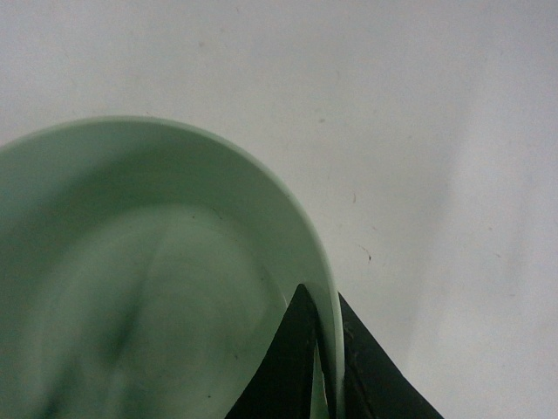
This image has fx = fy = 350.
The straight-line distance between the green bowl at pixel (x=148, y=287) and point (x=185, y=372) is 3 cm.
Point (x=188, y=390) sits 11 cm from the camera.
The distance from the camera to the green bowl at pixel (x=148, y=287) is 12 cm.
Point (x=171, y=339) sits 11 cm from the camera.
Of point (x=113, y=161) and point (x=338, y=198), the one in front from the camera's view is point (x=113, y=161).
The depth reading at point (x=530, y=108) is 14 cm.
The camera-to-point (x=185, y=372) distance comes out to 11 cm.
